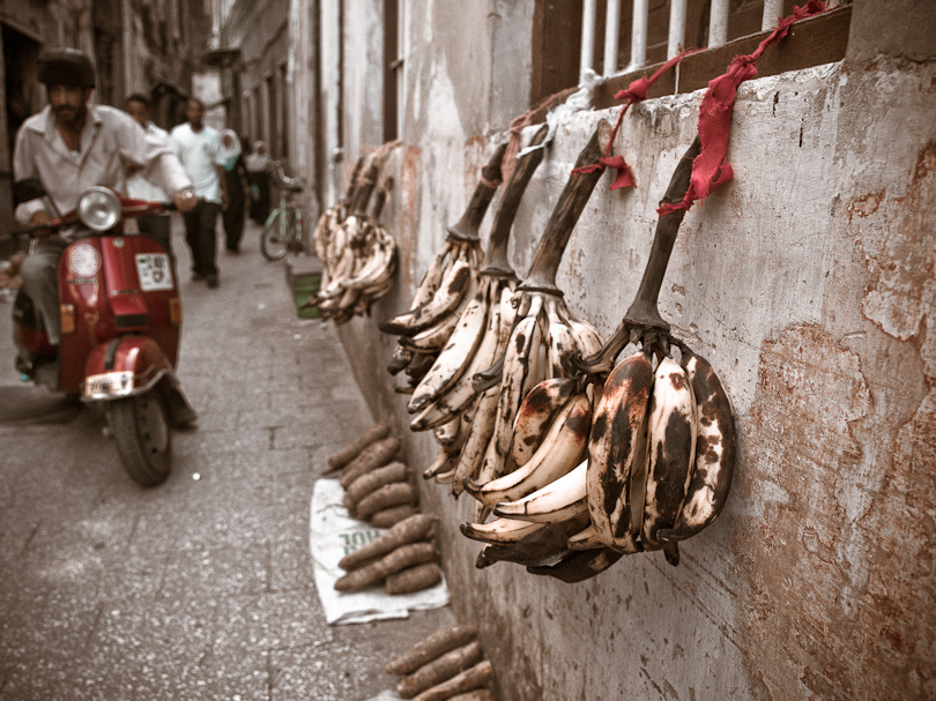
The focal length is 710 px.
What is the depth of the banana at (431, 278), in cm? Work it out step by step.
Edge pixels: (454, 240), (414, 310)
Real size ≈ 23.6 cm
Size in pixels = sqrt((454 - 414)^2 + (310 - 240)^2) = 81 px
Depth = focal length * real size / size in pixels = 710 * 23.6 / 81 = 206.9 cm
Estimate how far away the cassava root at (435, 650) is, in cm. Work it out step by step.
Edge pixels: (386, 671), (473, 625)
Real size ≈ 31.3 cm
Size in pixels = sqrt((473 - 386)^2 + (671 - 625)^2) = 98 px
Depth = focal length * real size / size in pixels = 710 * 31.3 / 98 = 226.8 cm
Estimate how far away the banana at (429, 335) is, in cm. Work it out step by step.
Edge pixels: (399, 342), (461, 313)
Real size ≈ 18.4 cm
Size in pixels = sqrt((461 - 399)^2 + (342 - 313)^2) = 68 px
Depth = focal length * real size / size in pixels = 710 * 18.4 / 68 = 192.1 cm
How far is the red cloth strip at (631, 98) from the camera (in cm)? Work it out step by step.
Edge pixels: (682, 51), (620, 188)
Real size ≈ 28.7 cm
Size in pixels = sqrt((682 - 620)^2 + (188 - 51)^2) = 150 px
Depth = focal length * real size / size in pixels = 710 * 28.7 / 150 = 135.8 cm
